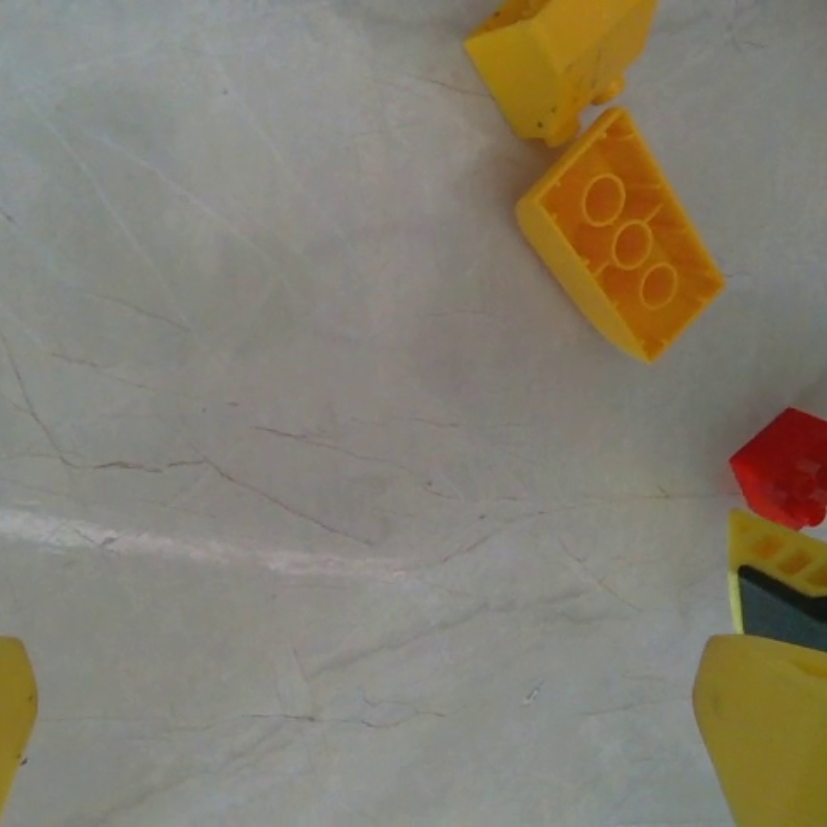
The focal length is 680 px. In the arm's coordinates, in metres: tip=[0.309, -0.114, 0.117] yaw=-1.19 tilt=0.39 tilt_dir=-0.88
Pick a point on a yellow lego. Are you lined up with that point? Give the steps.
Yellow lego: pixel (603, 219)
Going straight down, the gripper lands at: (225, 433)
Gap right in the picture ≈ 0.096 m
Gap up in the picture ≈ 0.054 m
Picture right, in the arm's axes = (cos(yaw), sin(yaw)) = (cos(-1.19), sin(-1.19)) = (0.372, -0.928)
Picture up, in the arm's axes = (-sin(yaw), cos(yaw)) = (0.928, 0.372)
Move = gap right · picture right + gap up · picture up = 0.096 · (0.372, -0.928) + 0.054 · (0.928, 0.372) = (0.086, -0.069) m
Target = tip + move = (0.309, -0.114) + (0.086, -0.069) = (0.395, -0.183) m
Length of the move = √(0.086² + (-0.069)²) = 0.110 m
Lined up (within 0.02 m)? 0.110 ≥ 0.02, so no
